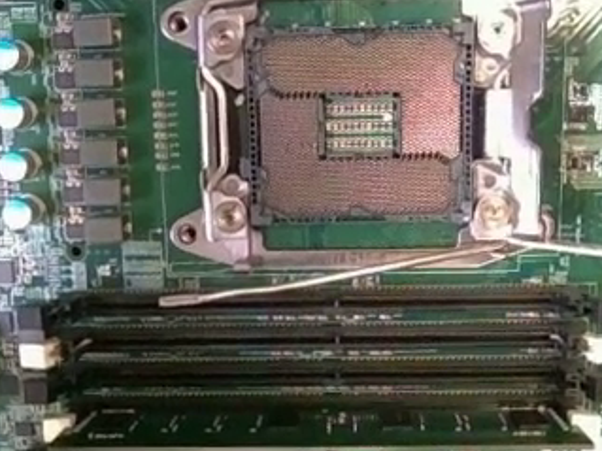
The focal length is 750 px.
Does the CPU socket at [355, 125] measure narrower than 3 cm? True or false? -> false
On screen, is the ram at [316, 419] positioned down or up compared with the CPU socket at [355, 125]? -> down
